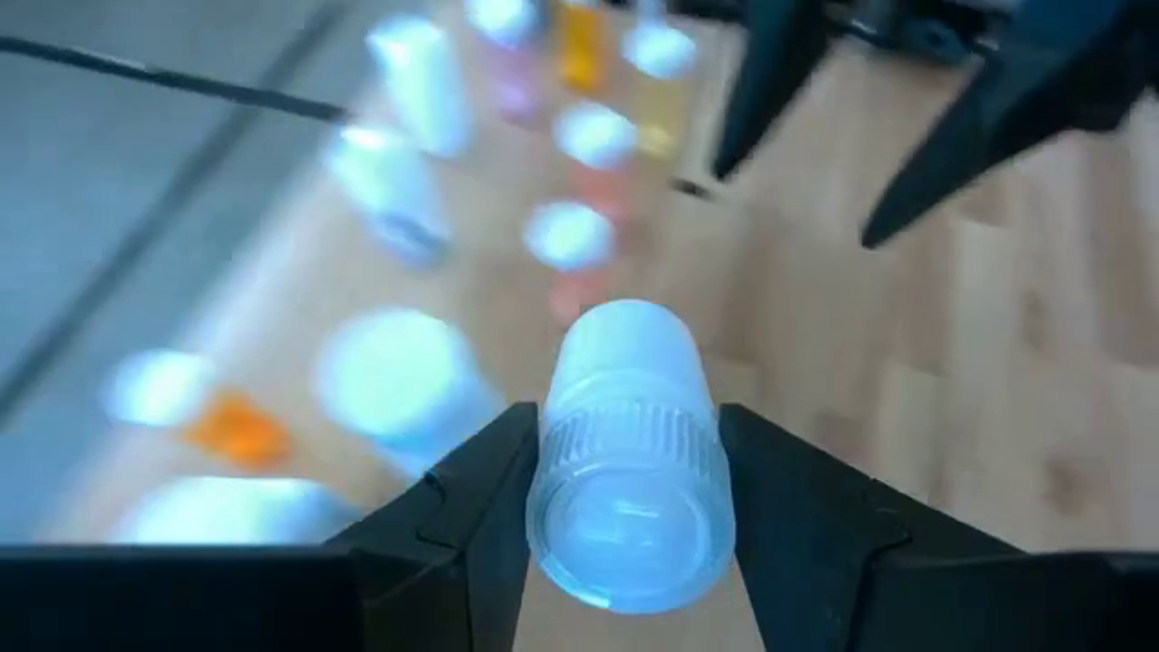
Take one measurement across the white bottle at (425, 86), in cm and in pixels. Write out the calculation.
Actual size ≈ 3.8 cm
Endpoints: (392, 100), (461, 72)
Apparent size = √((461 - 392)² + (100 - 72)²) = 74 px
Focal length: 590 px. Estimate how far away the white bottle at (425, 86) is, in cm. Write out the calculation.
Depth = focal length × actual size / apparent size = 590 × 3.8 / 74 = 30.3 cm
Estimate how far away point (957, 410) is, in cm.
38.8
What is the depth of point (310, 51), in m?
1.970
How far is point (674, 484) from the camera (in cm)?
8.5
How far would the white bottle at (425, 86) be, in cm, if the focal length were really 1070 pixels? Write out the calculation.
Depth = focal length × actual size / apparent size = 1070 × 3.8 / 74 = 54.9 cm
